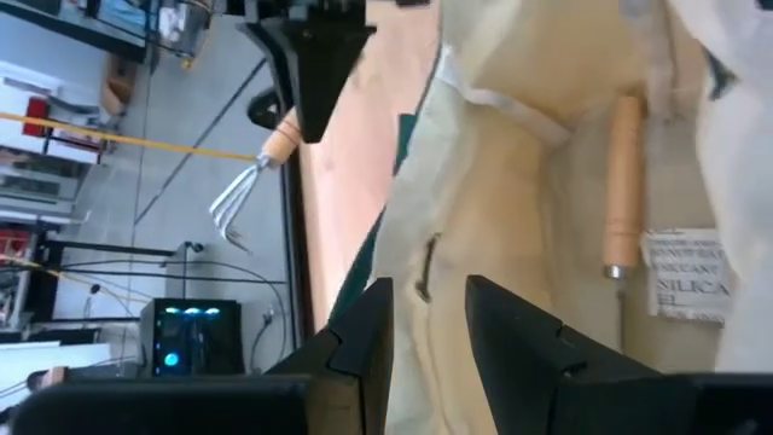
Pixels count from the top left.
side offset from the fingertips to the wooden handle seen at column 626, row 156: 124 millimeters to the right
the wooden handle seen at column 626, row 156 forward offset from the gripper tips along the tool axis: 124 millimeters
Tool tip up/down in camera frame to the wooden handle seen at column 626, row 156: up
